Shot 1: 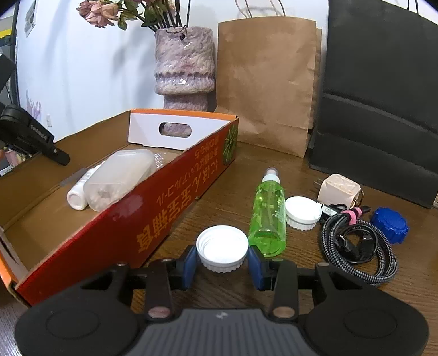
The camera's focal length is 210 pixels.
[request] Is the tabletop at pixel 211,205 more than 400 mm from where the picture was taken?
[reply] No
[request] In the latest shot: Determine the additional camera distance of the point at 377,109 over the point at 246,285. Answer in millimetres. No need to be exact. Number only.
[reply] 98
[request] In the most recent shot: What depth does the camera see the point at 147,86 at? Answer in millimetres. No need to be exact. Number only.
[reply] 586
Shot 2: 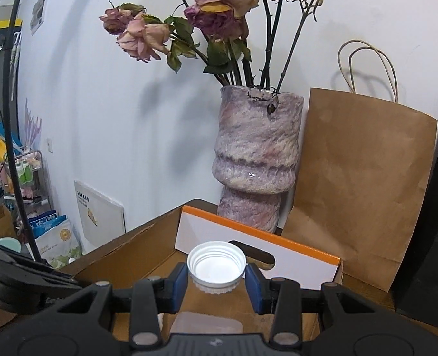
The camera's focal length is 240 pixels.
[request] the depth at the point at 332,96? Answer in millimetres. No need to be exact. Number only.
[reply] 316
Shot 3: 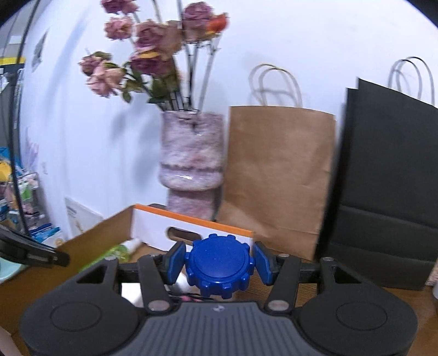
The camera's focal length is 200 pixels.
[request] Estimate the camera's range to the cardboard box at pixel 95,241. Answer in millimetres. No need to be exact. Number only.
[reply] 273
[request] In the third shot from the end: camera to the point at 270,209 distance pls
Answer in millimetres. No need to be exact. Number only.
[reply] 179
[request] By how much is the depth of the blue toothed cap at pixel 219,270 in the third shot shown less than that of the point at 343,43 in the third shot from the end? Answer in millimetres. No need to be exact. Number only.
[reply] 112
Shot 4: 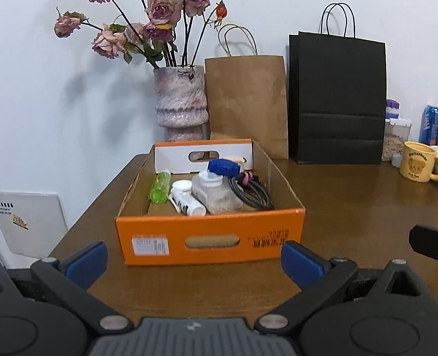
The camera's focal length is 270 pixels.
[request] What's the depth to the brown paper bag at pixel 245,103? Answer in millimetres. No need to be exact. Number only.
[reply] 675
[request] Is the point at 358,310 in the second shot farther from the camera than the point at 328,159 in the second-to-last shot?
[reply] No
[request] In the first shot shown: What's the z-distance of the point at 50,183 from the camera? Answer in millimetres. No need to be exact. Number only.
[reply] 252
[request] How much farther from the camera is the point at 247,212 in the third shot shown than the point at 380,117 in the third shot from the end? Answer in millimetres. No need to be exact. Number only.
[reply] 128
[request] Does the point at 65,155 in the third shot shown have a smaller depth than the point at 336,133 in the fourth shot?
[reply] No
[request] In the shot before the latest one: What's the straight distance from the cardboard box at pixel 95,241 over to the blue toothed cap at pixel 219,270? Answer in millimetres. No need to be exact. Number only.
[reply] 249
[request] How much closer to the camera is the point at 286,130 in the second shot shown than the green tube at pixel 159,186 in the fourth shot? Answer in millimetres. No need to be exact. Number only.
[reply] 167
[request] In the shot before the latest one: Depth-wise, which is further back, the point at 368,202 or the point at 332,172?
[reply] point at 332,172
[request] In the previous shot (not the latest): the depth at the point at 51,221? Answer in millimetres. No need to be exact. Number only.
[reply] 1205
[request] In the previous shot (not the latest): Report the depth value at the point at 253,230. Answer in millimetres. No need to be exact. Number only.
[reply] 390
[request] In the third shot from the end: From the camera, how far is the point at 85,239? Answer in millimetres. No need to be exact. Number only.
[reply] 1122
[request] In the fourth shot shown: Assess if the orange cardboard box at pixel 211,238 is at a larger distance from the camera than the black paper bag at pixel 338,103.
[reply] No
